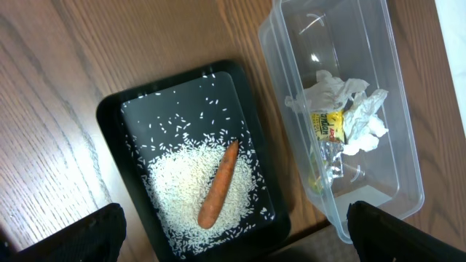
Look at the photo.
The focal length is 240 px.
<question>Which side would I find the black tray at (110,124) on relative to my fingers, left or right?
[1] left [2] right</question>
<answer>[1]</answer>
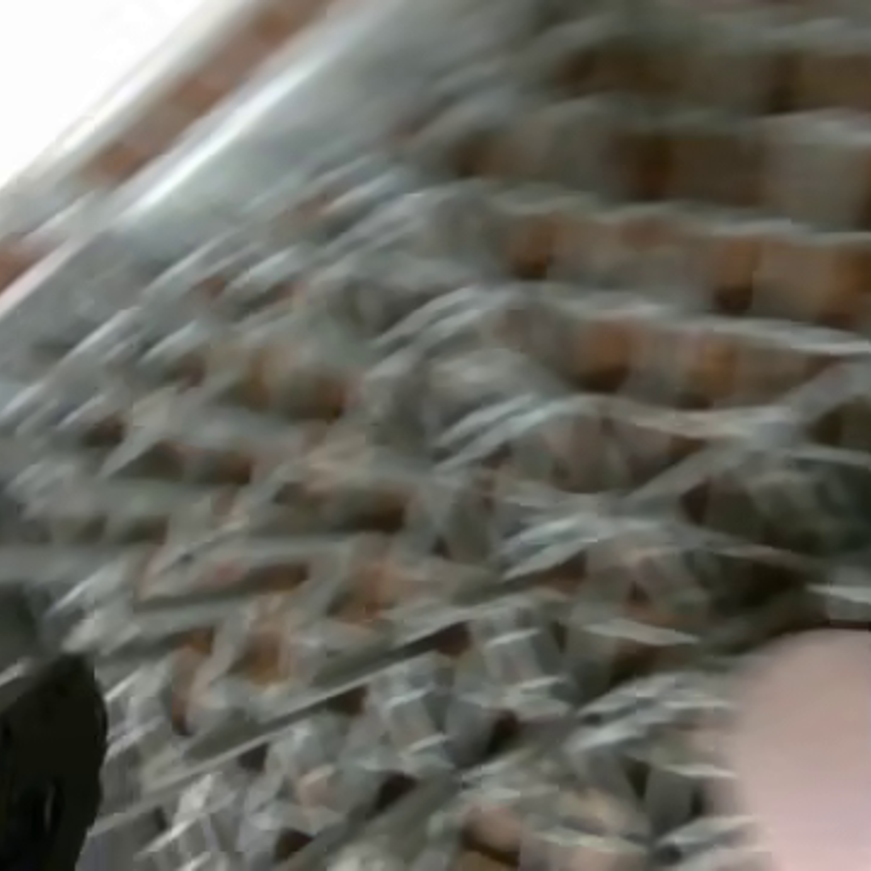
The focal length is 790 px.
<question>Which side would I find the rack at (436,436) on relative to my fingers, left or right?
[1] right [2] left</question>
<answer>[2]</answer>
